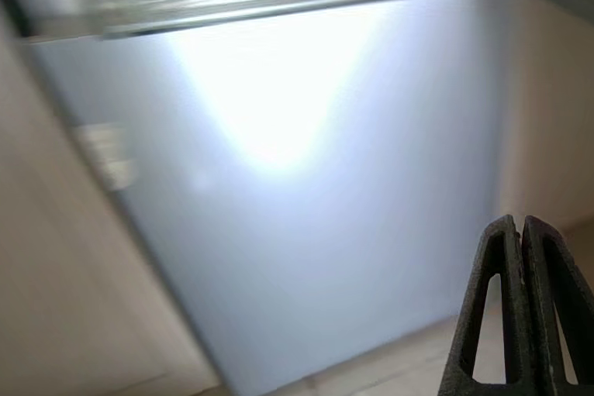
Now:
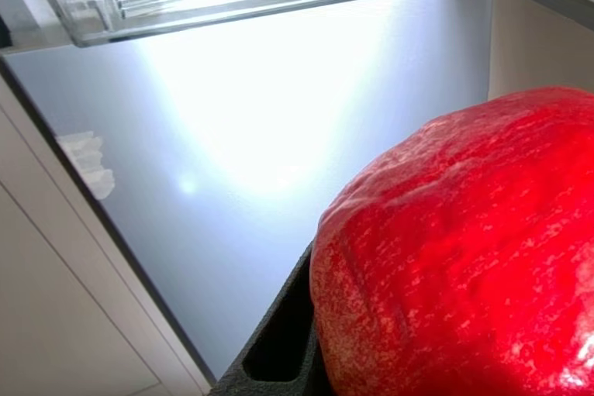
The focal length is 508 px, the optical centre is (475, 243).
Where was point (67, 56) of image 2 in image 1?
[90, 47]
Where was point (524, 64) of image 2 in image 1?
[543, 71]
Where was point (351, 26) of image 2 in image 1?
[372, 27]
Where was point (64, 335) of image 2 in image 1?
[75, 323]
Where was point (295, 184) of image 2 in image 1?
[309, 182]
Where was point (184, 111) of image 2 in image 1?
[202, 105]
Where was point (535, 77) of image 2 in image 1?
[553, 85]
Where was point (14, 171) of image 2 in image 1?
[34, 158]
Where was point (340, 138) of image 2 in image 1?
[356, 138]
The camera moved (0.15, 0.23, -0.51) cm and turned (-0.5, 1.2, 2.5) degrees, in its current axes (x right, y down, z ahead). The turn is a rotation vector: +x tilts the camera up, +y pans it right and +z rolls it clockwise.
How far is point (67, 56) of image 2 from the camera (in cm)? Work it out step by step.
In image 1: (90, 47)
Lens distortion: small
Without the rotation = (90, 47) rotated by (0.5, -1.2, -2.5) degrees = (63, 56)
Parallax in x = 63 − 67 = -4 px, too small to triangulate
Estimated depth ≈ 55.2 cm
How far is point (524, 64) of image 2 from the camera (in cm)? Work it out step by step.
In image 1: (543, 71)
Lens distortion: small
Without the rotation = (543, 71) rotated by (0.5, -1.2, -2.5) degrees = (525, 64)
Parallax in x = 525 − 524 = 1 px, too small to triangulate
Estimated depth ≈ 101.2 cm
